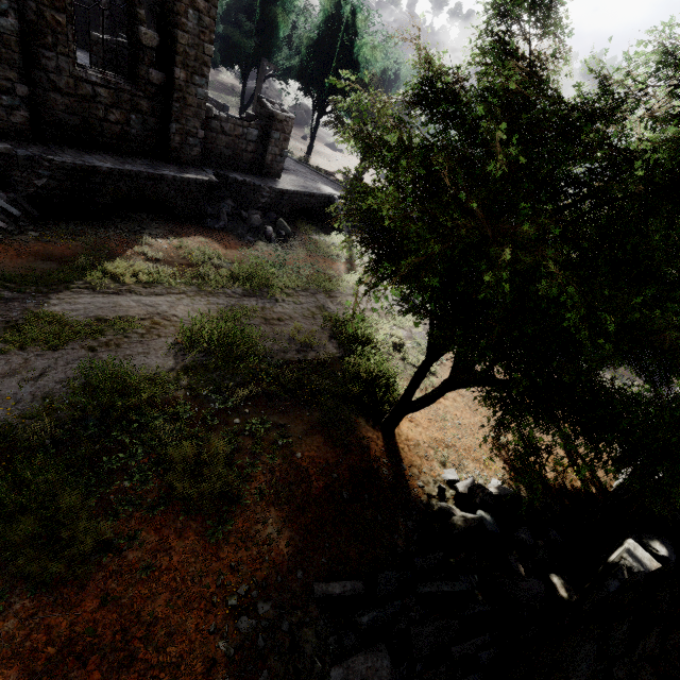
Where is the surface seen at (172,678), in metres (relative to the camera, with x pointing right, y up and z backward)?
(-1.72, -3.48, -3.49)

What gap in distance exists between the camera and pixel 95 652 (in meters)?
3.45

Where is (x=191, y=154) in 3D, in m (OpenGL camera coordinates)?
(-5.86, 7.33, -13.44)

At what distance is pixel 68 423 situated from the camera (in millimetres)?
5203

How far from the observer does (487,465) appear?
8.10 meters

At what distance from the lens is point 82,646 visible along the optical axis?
3.44m

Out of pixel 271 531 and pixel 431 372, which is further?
pixel 431 372

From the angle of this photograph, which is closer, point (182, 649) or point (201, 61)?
point (182, 649)

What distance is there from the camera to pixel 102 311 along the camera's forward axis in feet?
23.9

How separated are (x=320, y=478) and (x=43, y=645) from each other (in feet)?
12.5

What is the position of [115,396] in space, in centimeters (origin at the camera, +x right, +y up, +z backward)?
(-369, -93, -558)

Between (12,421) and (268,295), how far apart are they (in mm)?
6642

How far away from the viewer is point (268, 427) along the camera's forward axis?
21.6 feet

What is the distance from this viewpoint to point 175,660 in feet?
11.9

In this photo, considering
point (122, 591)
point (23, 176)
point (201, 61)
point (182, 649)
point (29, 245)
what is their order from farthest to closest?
point (201, 61) → point (23, 176) → point (29, 245) → point (122, 591) → point (182, 649)

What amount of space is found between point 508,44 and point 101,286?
8962 mm

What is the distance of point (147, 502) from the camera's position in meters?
4.67

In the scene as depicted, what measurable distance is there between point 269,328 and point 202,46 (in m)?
10.4

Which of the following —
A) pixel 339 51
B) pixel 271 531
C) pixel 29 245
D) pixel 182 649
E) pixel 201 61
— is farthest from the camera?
pixel 339 51

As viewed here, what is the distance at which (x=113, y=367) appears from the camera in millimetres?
5797

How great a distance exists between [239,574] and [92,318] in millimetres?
5804

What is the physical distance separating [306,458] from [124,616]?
128 inches

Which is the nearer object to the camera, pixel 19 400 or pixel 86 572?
pixel 86 572
